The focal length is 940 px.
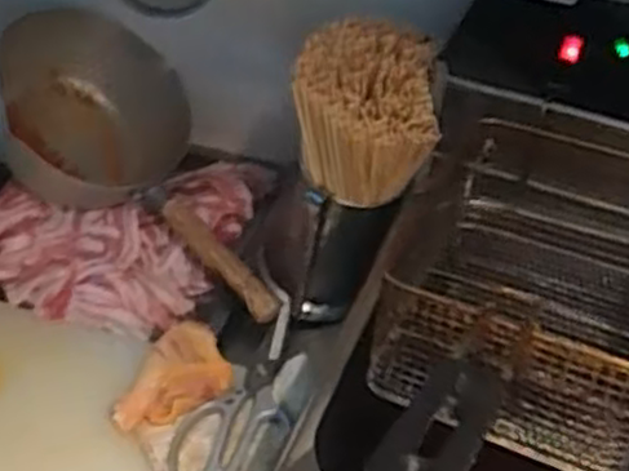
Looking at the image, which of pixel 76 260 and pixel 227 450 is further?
pixel 76 260

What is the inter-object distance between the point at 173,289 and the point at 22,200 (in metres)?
0.17

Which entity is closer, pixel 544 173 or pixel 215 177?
pixel 544 173

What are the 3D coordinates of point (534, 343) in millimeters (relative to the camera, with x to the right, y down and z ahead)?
(122, 61, 524)

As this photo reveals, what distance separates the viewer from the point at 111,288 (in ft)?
2.80

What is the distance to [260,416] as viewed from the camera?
754 mm

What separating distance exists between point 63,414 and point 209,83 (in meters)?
0.38

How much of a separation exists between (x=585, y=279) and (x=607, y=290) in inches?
0.72

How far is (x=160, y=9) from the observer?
2.783 feet

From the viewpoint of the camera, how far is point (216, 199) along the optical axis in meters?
0.95

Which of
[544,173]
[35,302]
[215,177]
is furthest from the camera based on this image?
[215,177]

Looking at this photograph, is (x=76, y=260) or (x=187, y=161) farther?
(x=187, y=161)

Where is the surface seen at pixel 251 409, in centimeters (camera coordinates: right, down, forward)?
(-5.2, 14.4, 76.6)

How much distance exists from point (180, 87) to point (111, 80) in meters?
0.07

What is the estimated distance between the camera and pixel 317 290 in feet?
2.82

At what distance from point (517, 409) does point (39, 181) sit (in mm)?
495

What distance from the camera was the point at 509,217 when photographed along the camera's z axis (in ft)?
2.40

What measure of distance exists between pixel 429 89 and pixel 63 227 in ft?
1.28

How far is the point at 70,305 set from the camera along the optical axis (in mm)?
849

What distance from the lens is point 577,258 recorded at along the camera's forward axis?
725 mm

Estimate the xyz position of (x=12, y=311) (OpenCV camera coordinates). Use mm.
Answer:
(-275, 69, 840)

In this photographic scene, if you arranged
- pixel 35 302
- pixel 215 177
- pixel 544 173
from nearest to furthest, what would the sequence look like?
pixel 544 173, pixel 35 302, pixel 215 177

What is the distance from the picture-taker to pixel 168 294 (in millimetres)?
875
